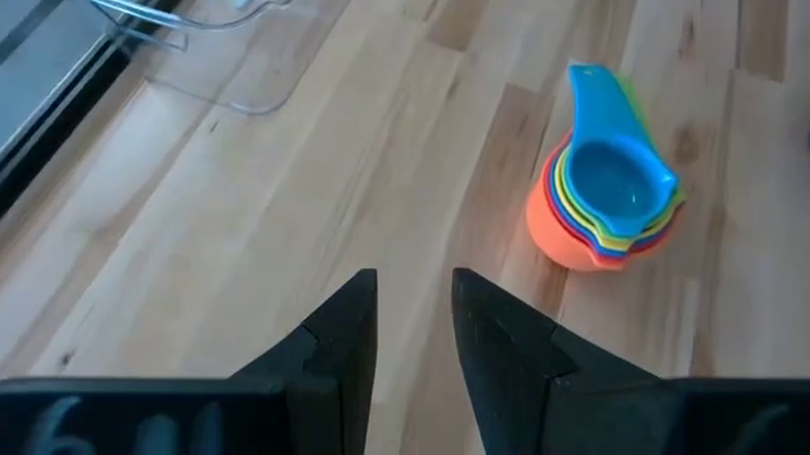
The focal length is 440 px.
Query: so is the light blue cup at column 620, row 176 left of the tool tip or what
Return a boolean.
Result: false
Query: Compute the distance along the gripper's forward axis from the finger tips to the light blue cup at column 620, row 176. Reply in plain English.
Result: For the fingertips to be even with the light blue cup at column 620, row 176, the arm must advance 178 mm.
